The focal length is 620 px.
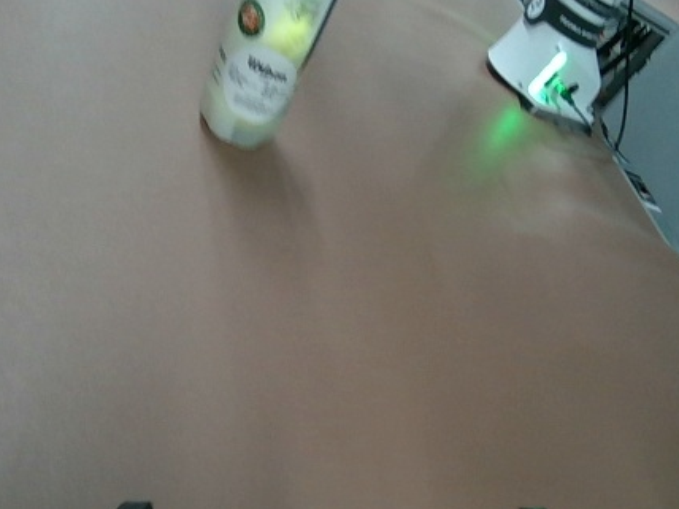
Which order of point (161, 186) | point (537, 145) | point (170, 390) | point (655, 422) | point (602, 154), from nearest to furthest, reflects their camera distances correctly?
point (170, 390) < point (161, 186) < point (655, 422) < point (537, 145) < point (602, 154)

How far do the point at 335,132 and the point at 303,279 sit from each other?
23.8 cm

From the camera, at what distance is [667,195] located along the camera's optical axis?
3.173ft

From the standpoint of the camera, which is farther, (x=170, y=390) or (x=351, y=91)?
(x=351, y=91)

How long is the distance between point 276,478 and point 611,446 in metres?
0.341

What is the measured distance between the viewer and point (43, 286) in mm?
405

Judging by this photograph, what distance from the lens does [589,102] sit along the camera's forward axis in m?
1.051

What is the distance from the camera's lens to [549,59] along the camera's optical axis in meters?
0.994

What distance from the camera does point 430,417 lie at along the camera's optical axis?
475 mm

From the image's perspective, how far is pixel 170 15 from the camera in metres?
0.700

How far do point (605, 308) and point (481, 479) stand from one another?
347 mm

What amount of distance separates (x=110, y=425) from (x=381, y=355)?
217 mm

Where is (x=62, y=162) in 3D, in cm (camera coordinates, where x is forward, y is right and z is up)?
(48.4, -20.9, 6.9)

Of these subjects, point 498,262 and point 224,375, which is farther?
point 498,262

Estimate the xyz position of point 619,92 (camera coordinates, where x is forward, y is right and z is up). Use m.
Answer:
(1.107, 0.507, 0.292)

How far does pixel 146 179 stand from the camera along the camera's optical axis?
20.18 inches

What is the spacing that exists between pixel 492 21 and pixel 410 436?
3.359 ft

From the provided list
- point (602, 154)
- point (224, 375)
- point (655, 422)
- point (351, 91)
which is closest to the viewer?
point (224, 375)

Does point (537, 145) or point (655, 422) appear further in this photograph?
point (537, 145)

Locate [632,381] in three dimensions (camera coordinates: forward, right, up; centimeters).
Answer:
(63.5, 31.6, -13.6)

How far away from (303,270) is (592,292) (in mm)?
391

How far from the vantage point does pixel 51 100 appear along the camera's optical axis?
20.67 inches

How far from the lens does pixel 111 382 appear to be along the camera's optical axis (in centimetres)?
38.0
